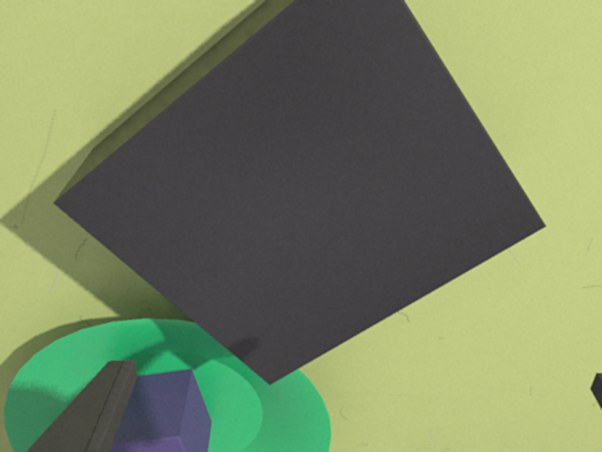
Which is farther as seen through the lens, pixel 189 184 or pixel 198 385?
pixel 198 385

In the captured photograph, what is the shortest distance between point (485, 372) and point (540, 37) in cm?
16.0

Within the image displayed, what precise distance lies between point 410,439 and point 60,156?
22.3 cm

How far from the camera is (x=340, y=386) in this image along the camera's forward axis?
268 millimetres

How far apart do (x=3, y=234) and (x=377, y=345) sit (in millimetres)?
168

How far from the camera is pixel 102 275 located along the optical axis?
0.23 m

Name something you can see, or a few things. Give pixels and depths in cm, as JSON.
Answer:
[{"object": "plate", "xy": [164, 349], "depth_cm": 24.4}, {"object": "box", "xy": [303, 182], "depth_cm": 16.0}, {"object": "cube", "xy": [165, 415], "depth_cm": 23.1}]

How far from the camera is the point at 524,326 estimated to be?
0.821 ft

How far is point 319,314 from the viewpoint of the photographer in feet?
0.61

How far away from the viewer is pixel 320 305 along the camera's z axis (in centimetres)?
18.5

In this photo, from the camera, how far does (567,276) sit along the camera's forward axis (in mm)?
235

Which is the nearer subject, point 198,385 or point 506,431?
point 198,385

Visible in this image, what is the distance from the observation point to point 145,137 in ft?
0.50

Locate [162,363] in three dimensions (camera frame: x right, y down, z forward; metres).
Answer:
(-0.064, 0.064, 0.251)

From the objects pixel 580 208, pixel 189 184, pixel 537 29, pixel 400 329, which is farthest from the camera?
pixel 400 329

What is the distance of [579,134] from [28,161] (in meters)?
0.20

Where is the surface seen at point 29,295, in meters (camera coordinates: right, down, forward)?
(-0.117, 0.030, 0.233)

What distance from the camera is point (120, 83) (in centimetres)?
18.5
